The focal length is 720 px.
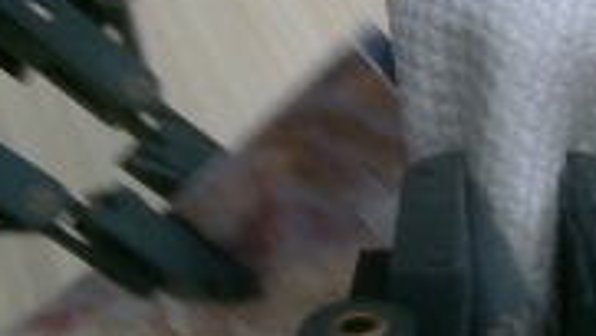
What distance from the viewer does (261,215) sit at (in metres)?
0.153

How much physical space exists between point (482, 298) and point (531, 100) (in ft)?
0.084

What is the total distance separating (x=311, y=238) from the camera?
0.150m

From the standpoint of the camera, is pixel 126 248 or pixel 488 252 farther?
pixel 126 248

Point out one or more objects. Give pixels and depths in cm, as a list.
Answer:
- crumpled white quilted paper towel (558, 47): 8.8 cm

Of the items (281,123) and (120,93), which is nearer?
(281,123)

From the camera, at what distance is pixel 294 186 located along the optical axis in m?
0.144

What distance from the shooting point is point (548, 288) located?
0.276 ft

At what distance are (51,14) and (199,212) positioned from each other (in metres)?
0.049

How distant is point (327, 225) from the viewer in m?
0.146

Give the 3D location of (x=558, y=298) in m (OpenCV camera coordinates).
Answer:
(0.032, 0.016, 0.085)

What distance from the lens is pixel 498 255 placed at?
8.5 cm

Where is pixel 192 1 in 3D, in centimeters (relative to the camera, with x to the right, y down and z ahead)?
(-4.2, -6.9, 31.1)

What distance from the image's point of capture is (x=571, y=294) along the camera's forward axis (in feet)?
0.269

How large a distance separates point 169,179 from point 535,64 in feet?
0.320

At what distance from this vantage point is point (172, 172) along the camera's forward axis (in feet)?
0.537

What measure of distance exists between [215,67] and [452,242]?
227 millimetres

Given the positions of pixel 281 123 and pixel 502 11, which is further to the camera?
pixel 281 123
